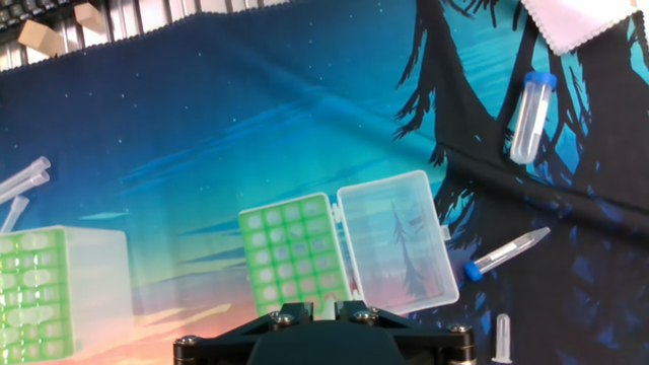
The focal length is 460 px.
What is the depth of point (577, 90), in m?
0.545
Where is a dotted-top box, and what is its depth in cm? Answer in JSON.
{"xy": [291, 247], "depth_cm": 42.1}
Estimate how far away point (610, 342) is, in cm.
51.7
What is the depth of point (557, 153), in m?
0.540
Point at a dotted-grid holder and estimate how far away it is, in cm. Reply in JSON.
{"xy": [34, 300], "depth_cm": 43.2}
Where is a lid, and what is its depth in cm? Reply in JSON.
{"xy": [392, 231], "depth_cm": 54.7}
